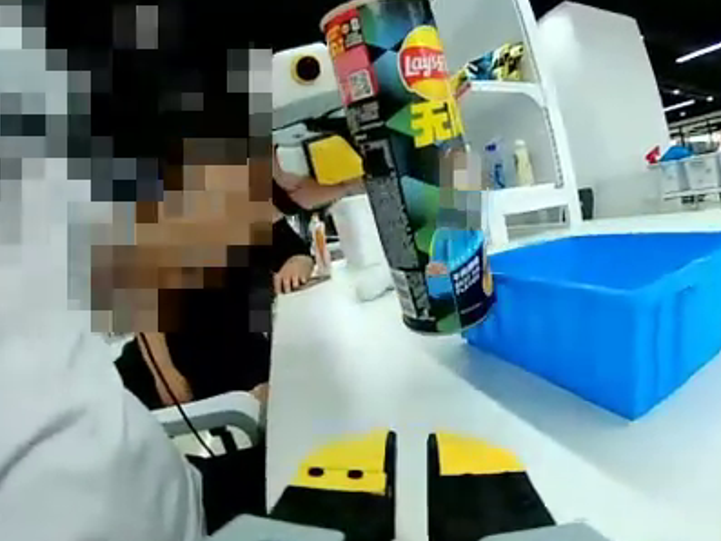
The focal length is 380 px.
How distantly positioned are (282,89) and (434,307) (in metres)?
0.210

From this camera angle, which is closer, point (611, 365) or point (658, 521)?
point (658, 521)

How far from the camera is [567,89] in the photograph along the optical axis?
2.502 m

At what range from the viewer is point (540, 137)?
1.209 meters

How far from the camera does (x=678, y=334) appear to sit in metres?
0.149

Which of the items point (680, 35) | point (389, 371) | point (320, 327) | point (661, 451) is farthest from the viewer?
point (680, 35)

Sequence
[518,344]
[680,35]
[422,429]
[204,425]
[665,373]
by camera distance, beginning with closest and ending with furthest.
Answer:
[665,373] → [422,429] → [518,344] → [204,425] → [680,35]

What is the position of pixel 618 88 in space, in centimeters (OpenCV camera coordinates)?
(207.2, -150.3, 236.3)

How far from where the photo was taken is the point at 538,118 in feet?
3.912

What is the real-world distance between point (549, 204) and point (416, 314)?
1.127m

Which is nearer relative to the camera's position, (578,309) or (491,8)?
(578,309)

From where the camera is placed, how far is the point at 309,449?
0.225 meters

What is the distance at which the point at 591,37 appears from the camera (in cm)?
231.0

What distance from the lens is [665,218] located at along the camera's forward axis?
32.21 inches

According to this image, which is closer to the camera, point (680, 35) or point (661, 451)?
point (661, 451)

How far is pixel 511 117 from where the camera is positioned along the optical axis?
4.299ft

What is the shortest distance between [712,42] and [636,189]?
3.349m

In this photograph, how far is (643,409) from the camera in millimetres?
151

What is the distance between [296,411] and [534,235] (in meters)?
1.124

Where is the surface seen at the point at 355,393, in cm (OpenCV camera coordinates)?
(-0.6, 10.0, 30.2)

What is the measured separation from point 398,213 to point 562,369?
0.139 metres

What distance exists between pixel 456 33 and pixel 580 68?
150.0 centimetres

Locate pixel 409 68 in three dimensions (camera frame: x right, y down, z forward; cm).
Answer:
(2.2, -10.4, 17.6)
